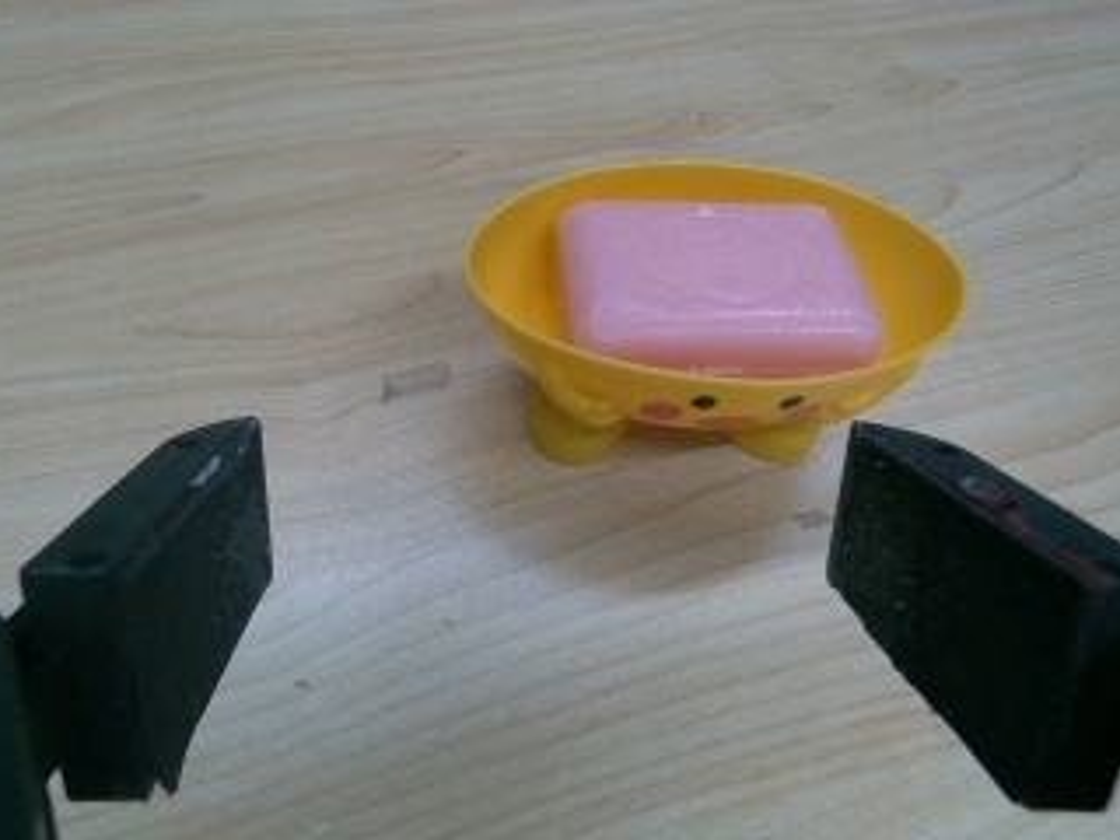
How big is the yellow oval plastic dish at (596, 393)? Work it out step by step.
Actual span ≈ 11.8 cm
Opposite edges: (489, 315), (961, 307)
Span in the image = sqrt((961 - 489)^2 + (315 - 307)^2) = 472 px
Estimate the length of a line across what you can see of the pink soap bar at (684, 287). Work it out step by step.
Actual span ≈ 7.4 cm
Opposite edges: (564, 285), (865, 292)
Span in the image = sqrt((865 - 564)^2 + (292 - 285)^2) = 301 px
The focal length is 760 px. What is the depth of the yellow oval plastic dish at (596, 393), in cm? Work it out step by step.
Depth = focal length * actual span / span in the image = 760 * 11.8 / 472 = 19.0 cm
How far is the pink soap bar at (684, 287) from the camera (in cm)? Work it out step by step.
Depth = focal length * actual span / span in the image = 760 * 7.4 / 301 = 18.7 cm
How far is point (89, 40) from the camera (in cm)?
31.5
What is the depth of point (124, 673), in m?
0.065
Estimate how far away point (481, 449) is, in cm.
22.1
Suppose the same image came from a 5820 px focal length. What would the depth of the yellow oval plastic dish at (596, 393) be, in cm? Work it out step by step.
Depth = focal length * actual span / span in the image = 5820 * 11.8 / 472 = 145.5 cm
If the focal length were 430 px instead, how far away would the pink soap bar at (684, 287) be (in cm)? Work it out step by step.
Depth = focal length * actual span / span in the image = 430 * 7.4 / 301 = 10.6 cm
